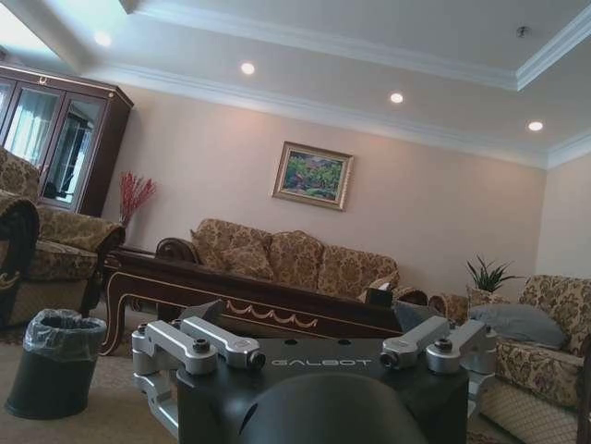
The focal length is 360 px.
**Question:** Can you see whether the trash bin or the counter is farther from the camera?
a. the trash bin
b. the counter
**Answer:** b.

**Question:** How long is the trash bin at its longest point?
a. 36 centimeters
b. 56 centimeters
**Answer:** a.

